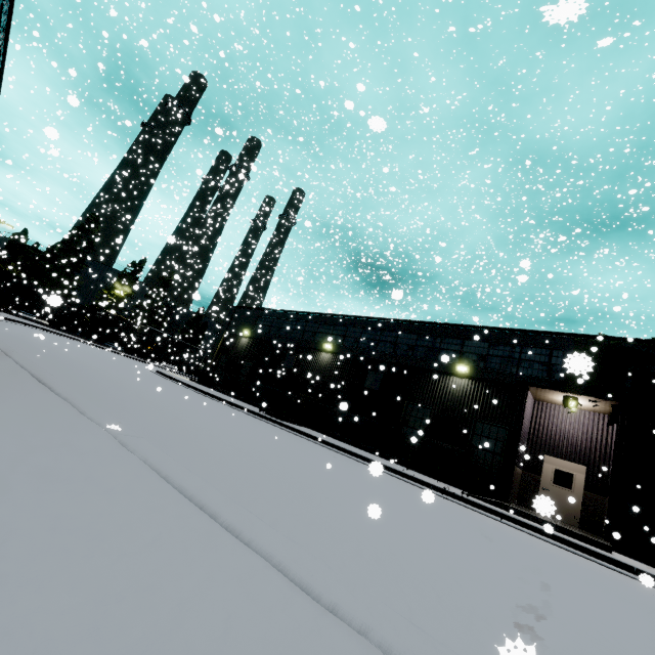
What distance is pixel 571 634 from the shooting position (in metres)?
3.17

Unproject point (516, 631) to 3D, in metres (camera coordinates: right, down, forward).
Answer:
(1.60, 2.58, 2.78)

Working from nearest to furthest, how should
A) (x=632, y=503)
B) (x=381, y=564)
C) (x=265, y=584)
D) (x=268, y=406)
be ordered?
(x=265, y=584), (x=381, y=564), (x=632, y=503), (x=268, y=406)

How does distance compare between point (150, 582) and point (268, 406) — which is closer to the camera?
point (150, 582)

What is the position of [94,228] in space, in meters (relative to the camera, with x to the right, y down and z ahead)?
(-39.01, -16.55, 54.88)

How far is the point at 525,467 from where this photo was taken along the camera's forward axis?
15211 mm

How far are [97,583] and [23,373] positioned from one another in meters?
5.14

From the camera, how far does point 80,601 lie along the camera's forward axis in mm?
1111

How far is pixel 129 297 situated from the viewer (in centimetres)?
6159

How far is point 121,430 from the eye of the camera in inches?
134

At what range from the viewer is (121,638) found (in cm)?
102

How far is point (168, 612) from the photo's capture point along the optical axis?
1.20 m

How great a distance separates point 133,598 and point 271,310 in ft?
88.6

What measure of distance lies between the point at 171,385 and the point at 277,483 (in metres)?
16.5

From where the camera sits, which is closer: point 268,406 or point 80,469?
point 80,469

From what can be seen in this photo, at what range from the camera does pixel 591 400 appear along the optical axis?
13.2 meters

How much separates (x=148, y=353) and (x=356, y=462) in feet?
144

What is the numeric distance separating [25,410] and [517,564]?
6.98m

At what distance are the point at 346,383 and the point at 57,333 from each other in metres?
30.1

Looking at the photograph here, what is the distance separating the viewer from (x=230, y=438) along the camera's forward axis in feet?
24.8

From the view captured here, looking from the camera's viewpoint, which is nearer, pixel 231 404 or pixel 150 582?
pixel 150 582

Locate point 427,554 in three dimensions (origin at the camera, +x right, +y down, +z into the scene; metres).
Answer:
(1.23, 2.80, 4.04)

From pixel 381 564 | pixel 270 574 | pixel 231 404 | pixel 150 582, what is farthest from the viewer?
pixel 231 404
